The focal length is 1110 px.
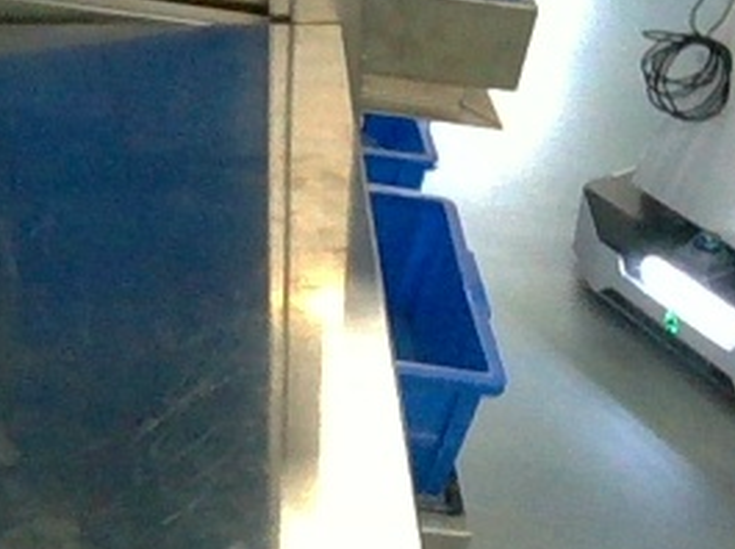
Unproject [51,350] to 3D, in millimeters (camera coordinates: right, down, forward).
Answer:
(-128, 31, 443)

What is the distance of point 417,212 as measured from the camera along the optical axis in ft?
4.429

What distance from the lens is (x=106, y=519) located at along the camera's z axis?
370 mm

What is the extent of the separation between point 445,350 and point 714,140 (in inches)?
19.52

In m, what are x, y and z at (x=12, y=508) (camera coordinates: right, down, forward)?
(-0.120, 0.079, 0.370)

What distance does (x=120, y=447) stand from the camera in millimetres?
399

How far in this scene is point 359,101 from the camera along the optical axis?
29.98 inches

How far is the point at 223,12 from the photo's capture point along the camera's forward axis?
2.510 feet

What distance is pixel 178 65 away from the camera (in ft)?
2.254

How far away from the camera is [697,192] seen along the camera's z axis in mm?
1500

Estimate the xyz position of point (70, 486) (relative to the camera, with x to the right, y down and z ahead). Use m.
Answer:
(-0.103, 0.073, 0.381)

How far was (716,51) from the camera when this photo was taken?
4.664ft

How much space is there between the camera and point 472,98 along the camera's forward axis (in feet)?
2.814
